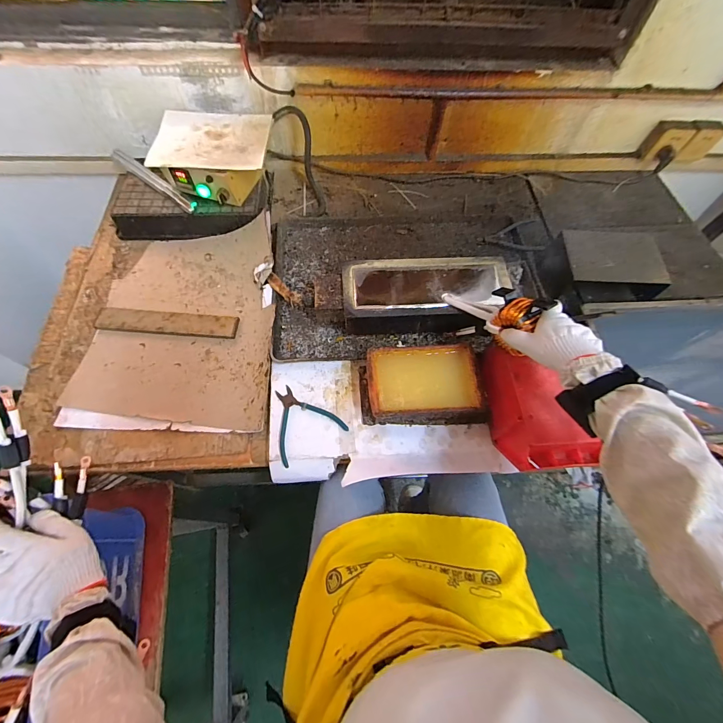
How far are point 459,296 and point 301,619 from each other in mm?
595

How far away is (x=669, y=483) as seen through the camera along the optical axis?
0.307m

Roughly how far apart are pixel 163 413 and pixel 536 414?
673 mm

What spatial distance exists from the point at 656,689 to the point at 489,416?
4.289 ft

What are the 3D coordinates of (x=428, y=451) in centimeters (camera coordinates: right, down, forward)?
(12.1, 16.2, 61.0)

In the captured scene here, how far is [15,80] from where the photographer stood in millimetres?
783

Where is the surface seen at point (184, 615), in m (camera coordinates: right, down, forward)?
(-0.593, 0.853, 1.132)

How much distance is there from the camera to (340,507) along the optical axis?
0.592 meters

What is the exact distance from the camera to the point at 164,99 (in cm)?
81.6

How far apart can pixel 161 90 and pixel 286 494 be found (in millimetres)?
1357

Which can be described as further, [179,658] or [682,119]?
[179,658]

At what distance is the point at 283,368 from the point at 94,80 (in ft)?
2.699

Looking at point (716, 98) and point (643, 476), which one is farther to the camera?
point (716, 98)

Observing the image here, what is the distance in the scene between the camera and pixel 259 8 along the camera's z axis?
678 millimetres

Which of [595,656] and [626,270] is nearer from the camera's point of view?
[626,270]

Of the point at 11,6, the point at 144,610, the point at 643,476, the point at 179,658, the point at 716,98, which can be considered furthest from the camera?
the point at 179,658

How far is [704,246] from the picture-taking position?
0.891 m

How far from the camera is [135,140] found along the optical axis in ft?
2.946

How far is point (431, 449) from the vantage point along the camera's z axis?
2.008 ft

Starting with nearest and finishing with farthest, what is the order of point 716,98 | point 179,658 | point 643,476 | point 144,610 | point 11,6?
1. point 643,476
2. point 144,610
3. point 11,6
4. point 716,98
5. point 179,658

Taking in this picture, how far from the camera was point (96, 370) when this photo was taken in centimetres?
69.5

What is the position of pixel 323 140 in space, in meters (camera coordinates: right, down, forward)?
(-0.104, -0.602, 0.922)

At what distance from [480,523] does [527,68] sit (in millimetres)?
1022
